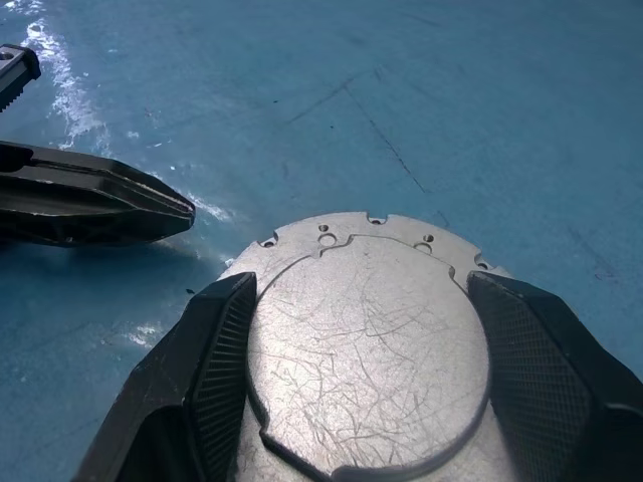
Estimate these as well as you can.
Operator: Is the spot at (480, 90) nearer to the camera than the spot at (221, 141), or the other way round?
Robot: The spot at (221, 141).
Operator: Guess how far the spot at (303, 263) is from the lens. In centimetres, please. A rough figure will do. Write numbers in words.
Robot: Eleven centimetres.
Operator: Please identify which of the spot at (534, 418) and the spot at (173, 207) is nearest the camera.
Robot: The spot at (534, 418).
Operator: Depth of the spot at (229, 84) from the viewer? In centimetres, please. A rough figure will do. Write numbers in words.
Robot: Twenty-two centimetres.
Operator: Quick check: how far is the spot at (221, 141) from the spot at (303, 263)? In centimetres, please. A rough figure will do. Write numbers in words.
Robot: Eleven centimetres.
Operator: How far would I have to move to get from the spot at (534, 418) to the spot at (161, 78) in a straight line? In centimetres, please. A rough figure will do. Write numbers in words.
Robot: Twenty-three centimetres.
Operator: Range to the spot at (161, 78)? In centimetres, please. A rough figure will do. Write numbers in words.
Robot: Twenty-two centimetres.
